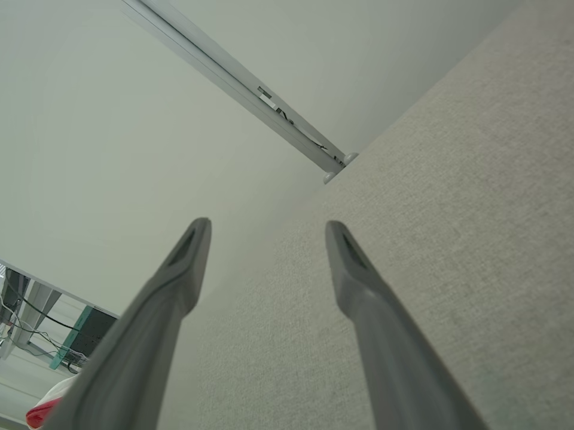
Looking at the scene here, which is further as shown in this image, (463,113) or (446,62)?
(446,62)

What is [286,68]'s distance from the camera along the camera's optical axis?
0.60 meters

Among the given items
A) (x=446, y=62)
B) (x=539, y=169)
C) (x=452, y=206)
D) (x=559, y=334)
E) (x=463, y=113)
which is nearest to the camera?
(x=559, y=334)

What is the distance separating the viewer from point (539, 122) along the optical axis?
0.686 ft

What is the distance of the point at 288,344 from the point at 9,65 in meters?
0.83

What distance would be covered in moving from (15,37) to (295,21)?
58.8cm

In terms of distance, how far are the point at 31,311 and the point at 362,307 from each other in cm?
164.7

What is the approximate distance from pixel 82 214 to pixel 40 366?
7.037 ft

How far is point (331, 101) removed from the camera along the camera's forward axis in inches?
24.92

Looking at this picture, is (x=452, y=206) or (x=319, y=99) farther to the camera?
(x=319, y=99)

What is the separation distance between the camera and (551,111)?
0.20 metres

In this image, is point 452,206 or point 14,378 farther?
point 14,378

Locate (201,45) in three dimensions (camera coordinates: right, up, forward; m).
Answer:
(-0.172, 0.343, 0.578)

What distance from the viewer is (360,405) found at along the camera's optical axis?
0.633 feet

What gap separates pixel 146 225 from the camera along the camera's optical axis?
33.19 inches

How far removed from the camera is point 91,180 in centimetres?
76.1

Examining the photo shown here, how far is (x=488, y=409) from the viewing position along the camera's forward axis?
14.4 centimetres

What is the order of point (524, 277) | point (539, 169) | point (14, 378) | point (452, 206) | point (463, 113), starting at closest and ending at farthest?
1. point (524, 277)
2. point (539, 169)
3. point (452, 206)
4. point (463, 113)
5. point (14, 378)

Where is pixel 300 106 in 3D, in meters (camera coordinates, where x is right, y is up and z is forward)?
(0.029, 0.238, 0.641)

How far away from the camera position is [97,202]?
0.80 metres

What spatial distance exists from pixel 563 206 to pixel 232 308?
37.8cm

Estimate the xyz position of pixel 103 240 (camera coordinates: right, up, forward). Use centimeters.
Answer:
(-57.2, -8.1, 88.5)

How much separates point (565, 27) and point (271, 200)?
0.62 meters
